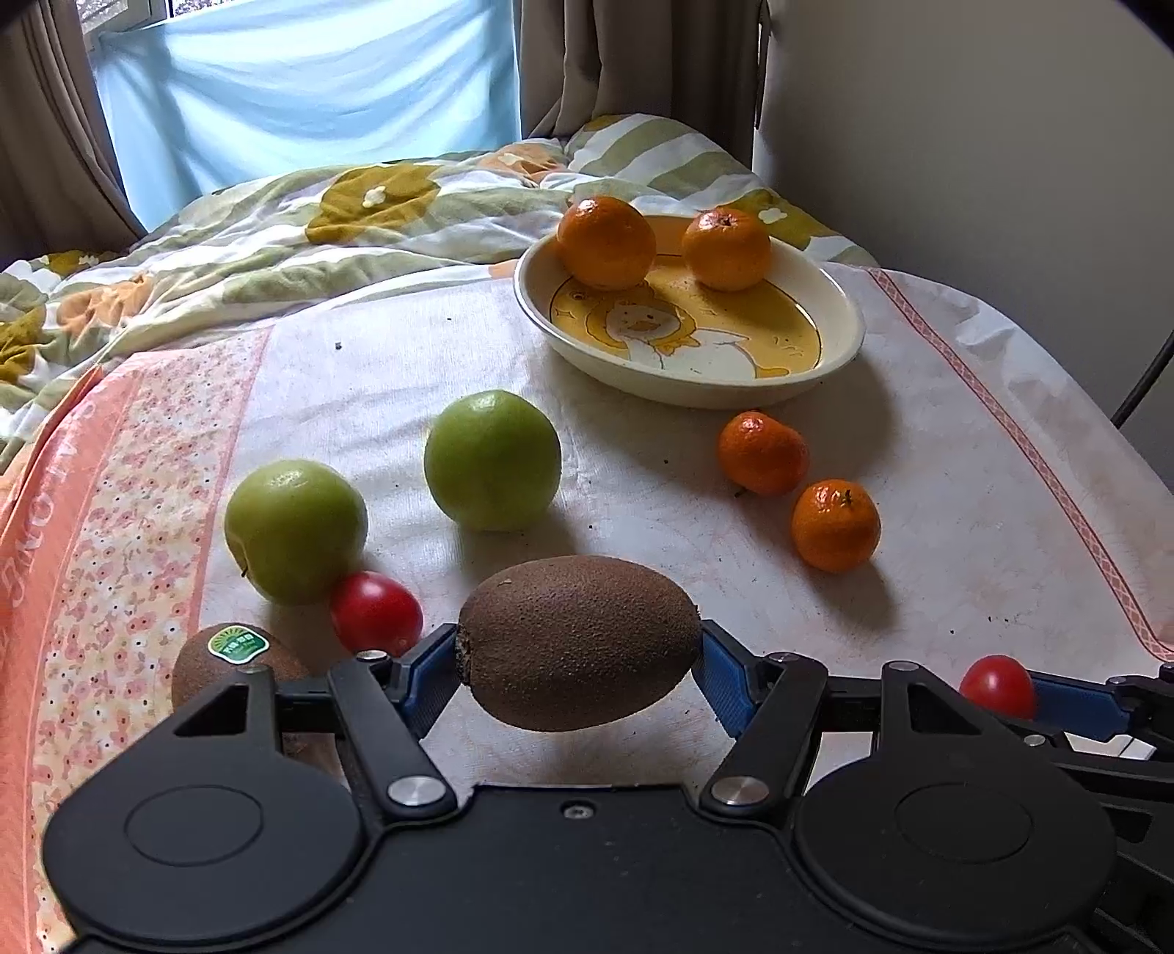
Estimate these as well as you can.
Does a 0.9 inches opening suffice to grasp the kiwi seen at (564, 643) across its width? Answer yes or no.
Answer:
no
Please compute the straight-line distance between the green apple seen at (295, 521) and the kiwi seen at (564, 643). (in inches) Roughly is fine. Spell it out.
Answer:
four inches
